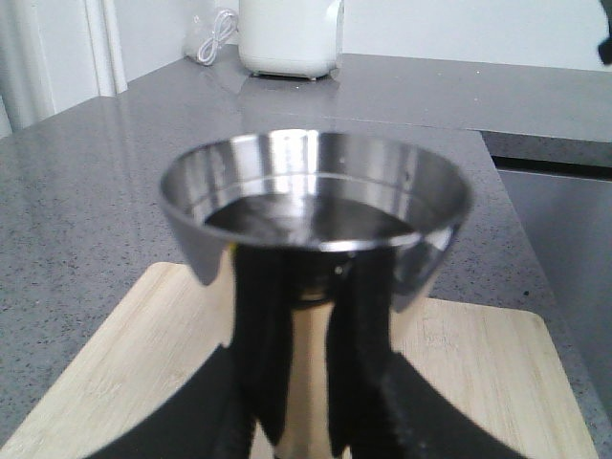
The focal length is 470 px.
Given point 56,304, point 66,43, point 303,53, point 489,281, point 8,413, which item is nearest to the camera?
point 8,413

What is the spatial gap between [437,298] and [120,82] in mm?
692

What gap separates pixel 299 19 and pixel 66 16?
0.405 m

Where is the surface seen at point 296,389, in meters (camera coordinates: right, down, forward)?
(-0.001, 0.025, 0.067)

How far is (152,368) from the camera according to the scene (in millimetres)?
263

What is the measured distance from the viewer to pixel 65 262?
378mm

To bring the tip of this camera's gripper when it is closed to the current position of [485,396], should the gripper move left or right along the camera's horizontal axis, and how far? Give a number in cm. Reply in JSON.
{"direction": "right", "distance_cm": 9.7}

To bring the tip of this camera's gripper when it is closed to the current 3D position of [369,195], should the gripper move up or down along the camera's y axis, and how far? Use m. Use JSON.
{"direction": "up", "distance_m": 0.036}

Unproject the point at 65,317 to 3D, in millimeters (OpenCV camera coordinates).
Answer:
(-163, 73, 321)

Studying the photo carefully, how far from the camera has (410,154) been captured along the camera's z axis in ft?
0.284

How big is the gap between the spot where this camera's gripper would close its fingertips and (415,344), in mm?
191

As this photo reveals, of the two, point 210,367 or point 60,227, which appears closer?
point 210,367

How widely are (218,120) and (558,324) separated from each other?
1.770 ft

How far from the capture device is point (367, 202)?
9.5 centimetres

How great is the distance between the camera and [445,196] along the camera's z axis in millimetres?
79

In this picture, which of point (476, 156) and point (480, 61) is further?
point (480, 61)

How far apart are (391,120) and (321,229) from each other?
27.52 inches

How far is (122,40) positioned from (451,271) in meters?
0.738

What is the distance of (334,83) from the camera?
3.146ft

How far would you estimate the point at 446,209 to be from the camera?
78 mm

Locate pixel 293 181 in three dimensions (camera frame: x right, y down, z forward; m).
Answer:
(-0.003, -0.006, 0.096)

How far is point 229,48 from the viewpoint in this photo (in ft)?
4.003

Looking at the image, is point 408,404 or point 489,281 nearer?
point 408,404

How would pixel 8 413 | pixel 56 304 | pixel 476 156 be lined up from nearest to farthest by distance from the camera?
pixel 8 413 → pixel 56 304 → pixel 476 156

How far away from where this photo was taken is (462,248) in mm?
426

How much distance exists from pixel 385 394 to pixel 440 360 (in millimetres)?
217

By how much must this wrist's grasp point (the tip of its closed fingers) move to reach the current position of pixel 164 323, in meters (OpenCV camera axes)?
(-0.088, 0.038, 0.179)
